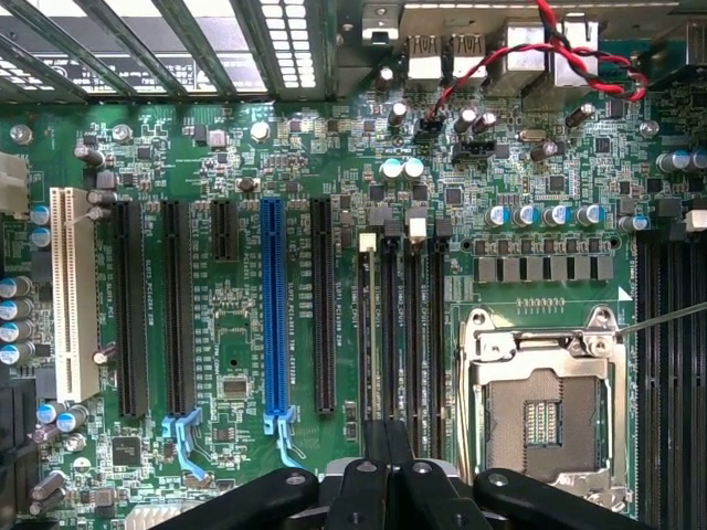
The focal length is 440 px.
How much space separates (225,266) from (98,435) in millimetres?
92

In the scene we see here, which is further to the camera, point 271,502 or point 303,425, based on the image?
point 303,425

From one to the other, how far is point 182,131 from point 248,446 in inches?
5.50

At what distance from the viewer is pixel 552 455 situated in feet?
0.629

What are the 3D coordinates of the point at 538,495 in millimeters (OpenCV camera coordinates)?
(38, 46, 88)

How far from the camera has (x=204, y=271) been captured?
188 millimetres

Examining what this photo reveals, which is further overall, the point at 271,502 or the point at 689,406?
the point at 689,406

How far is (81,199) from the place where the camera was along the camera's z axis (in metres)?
0.173

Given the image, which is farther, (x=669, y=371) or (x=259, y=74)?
(x=669, y=371)

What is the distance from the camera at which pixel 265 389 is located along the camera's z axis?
0.601 feet

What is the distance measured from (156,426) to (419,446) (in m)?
0.115

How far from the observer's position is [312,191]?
18.9 cm

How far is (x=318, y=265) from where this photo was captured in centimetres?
17.8

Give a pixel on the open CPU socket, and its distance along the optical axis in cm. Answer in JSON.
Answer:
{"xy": [542, 409], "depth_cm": 19.2}

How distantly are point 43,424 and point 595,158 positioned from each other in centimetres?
26.6

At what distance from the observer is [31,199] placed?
0.604 feet

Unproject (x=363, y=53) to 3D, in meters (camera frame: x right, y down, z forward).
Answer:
(0.005, -0.090, 0.180)

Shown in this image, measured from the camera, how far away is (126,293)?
0.588ft
